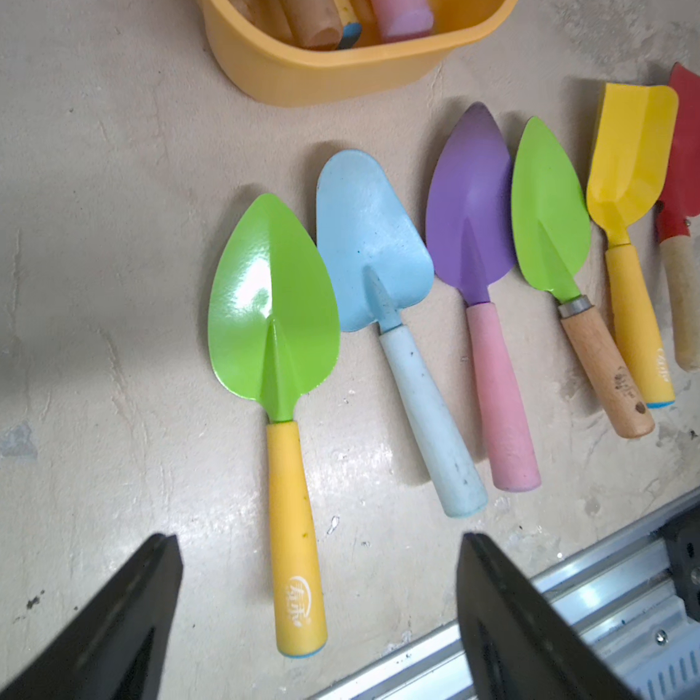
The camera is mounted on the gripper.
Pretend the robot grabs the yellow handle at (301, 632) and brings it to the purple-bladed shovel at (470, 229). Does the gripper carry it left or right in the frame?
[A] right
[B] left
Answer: A
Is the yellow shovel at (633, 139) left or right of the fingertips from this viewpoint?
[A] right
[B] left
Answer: A
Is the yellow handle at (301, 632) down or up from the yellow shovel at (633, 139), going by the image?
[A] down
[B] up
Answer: A
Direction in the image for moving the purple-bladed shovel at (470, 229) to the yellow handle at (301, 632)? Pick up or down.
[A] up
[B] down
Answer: B
